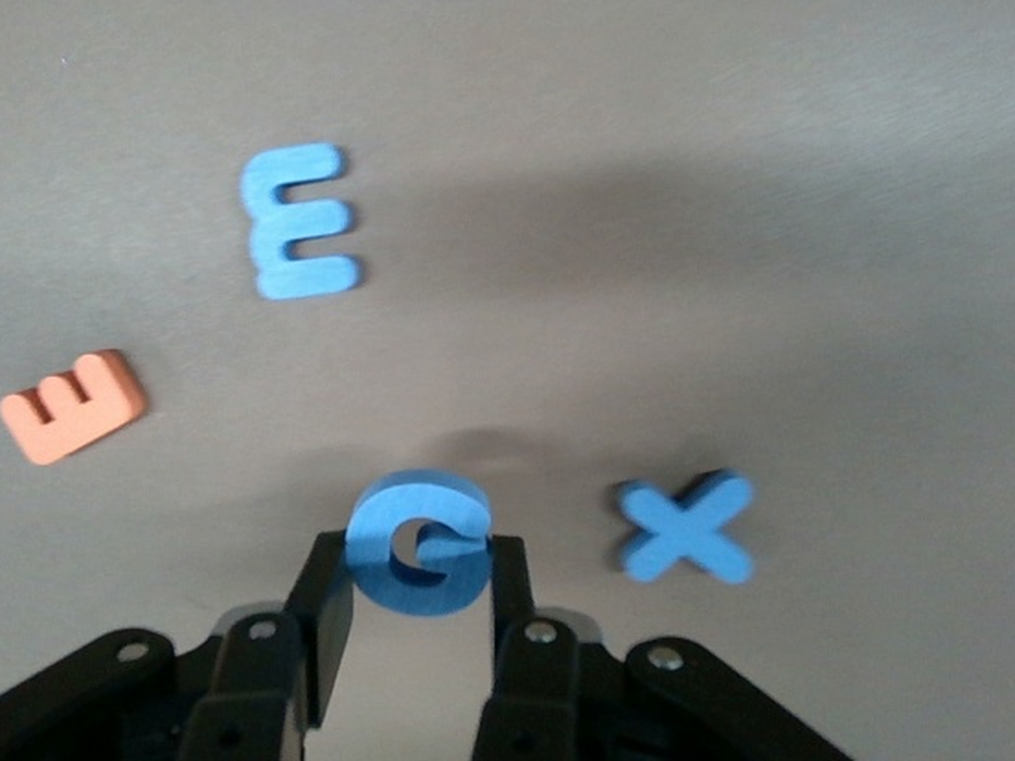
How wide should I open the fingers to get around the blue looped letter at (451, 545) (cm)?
Around 3.0 centimeters, I'd say.
